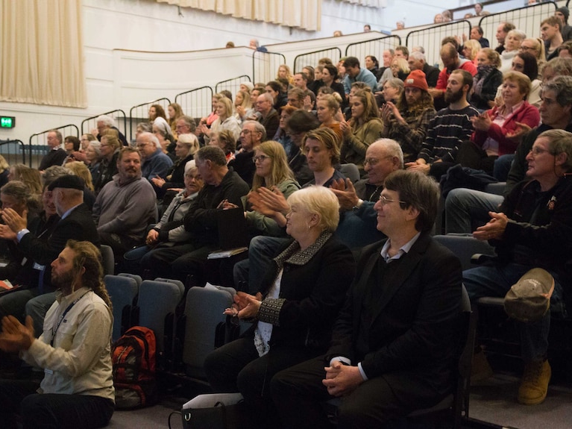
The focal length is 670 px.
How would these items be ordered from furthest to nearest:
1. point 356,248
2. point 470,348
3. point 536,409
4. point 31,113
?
1. point 31,113
2. point 356,248
3. point 536,409
4. point 470,348

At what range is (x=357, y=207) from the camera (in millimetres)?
3427

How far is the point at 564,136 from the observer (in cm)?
311

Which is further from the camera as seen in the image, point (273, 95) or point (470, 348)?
point (273, 95)

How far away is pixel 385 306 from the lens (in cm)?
243

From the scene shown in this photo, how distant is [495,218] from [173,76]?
11.3 m

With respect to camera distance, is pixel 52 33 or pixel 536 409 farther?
pixel 52 33

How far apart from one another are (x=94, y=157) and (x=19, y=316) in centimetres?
401

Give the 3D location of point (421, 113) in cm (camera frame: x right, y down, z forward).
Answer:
(111, -83, 547)

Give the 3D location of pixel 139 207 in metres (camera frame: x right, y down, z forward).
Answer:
(-1.15, -0.05, 5.26)

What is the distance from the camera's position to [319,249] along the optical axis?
2.92 metres

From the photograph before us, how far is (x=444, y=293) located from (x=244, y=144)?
11.7ft

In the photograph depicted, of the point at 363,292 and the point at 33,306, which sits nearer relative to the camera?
the point at 363,292

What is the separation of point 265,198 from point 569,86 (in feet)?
5.72

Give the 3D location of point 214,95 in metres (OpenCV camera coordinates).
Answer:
(-0.91, -1.51, 8.51)

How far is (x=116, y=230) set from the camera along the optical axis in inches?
206

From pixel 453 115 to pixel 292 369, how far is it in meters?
2.97

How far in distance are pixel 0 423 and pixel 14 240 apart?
1546mm

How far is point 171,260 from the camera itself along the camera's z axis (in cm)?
466

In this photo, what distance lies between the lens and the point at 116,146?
7.06 m

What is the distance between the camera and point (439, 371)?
7.88 ft

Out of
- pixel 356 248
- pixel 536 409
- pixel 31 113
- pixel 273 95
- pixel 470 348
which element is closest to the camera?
pixel 470 348

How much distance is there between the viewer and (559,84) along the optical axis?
3.58 m
